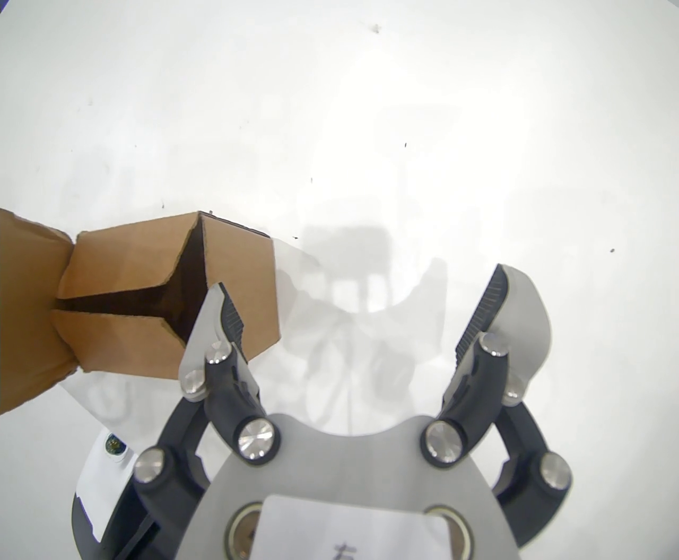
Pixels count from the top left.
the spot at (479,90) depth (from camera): 19 cm
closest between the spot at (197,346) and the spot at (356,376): the spot at (197,346)
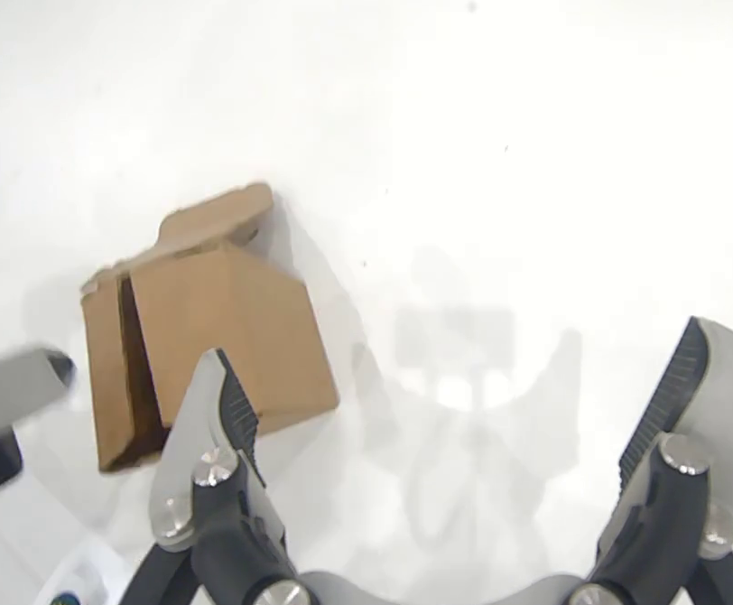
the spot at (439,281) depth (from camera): 25 cm
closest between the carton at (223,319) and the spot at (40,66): the carton at (223,319)
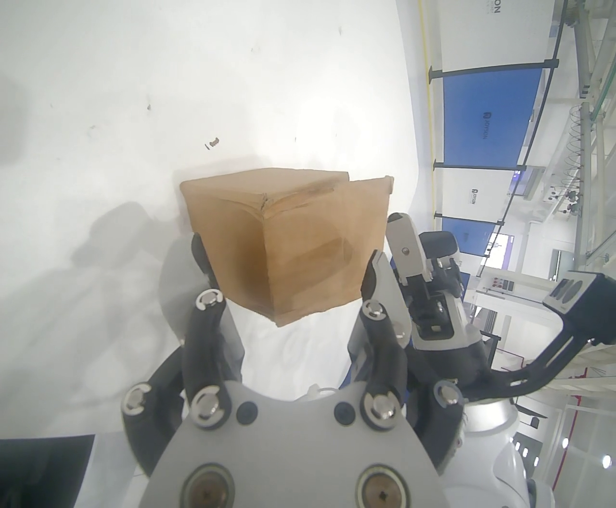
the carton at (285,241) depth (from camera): 11 cm
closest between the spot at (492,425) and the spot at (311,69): the spot at (492,425)
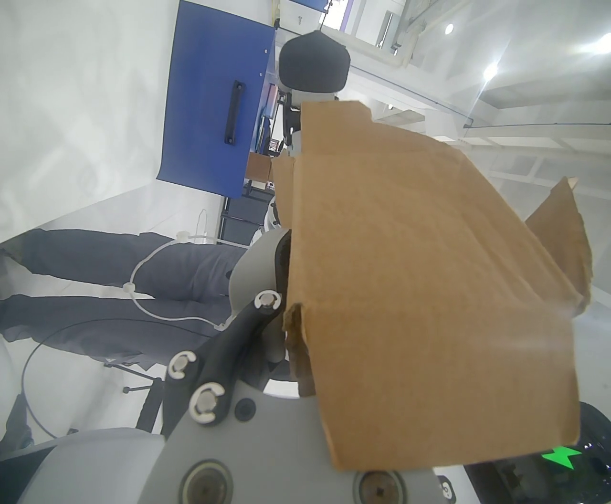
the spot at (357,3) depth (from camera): 435 cm
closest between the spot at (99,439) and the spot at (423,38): the spot at (99,439)
